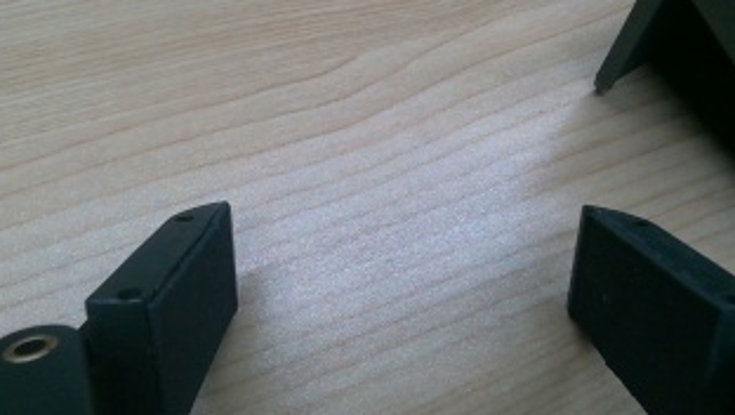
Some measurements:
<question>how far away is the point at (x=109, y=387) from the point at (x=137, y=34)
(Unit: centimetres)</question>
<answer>11.1 cm</answer>
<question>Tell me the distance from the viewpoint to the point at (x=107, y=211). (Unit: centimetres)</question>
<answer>11.6 cm</answer>
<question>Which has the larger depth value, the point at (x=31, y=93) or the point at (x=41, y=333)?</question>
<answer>The point at (x=31, y=93)</answer>
